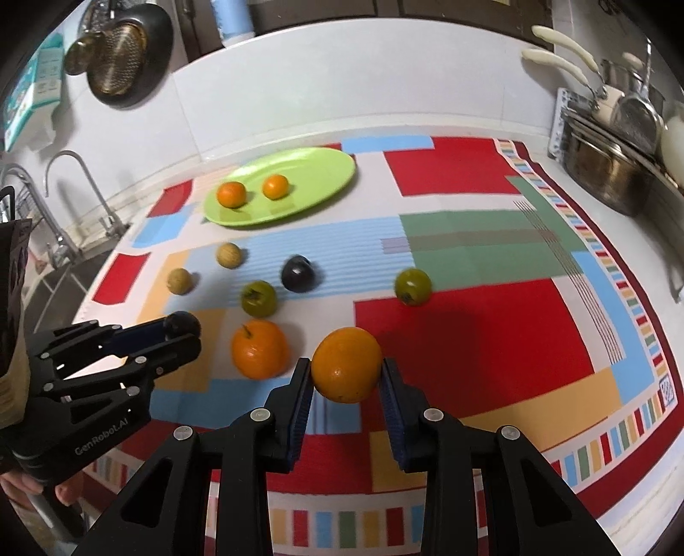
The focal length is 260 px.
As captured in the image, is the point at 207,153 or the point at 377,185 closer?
the point at 377,185

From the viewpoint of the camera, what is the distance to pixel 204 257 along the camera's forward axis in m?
0.269

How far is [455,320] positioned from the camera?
181mm

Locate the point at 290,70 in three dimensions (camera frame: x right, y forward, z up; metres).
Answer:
(-0.090, 0.301, 0.357)

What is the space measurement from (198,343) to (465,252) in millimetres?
229

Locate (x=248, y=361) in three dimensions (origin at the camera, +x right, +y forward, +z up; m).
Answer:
(-0.060, 0.150, -0.041)

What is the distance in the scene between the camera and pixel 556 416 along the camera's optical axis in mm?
120

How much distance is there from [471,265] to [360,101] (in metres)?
0.338

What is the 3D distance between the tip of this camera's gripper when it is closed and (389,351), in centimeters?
5.2

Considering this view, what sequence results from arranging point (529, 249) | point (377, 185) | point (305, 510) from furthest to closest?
1. point (377, 185)
2. point (529, 249)
3. point (305, 510)

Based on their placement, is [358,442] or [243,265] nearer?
[358,442]

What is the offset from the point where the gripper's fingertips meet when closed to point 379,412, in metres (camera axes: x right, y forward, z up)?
(0.019, 0.018, -0.035)

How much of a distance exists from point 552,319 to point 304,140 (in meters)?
0.435

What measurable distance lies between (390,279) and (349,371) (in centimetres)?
12.4

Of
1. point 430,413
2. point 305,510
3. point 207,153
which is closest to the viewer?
point 430,413

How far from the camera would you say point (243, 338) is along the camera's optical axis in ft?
0.502

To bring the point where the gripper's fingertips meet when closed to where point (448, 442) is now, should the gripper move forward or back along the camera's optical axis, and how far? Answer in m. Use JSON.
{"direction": "back", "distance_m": 0.069}

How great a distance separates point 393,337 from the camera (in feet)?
0.590

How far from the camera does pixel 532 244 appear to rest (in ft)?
0.722

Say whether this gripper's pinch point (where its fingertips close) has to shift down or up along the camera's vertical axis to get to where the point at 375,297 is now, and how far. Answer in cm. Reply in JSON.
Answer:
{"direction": "up", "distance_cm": 3.4}

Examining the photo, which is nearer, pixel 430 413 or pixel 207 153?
pixel 430 413

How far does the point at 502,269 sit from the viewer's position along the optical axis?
8.06 inches

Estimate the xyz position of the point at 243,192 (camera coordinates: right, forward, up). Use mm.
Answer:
(-134, 307, 132)

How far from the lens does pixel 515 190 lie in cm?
28.8

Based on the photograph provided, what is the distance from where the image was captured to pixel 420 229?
249mm

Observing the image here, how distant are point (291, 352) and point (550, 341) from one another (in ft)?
0.647

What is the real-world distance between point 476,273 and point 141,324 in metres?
0.261
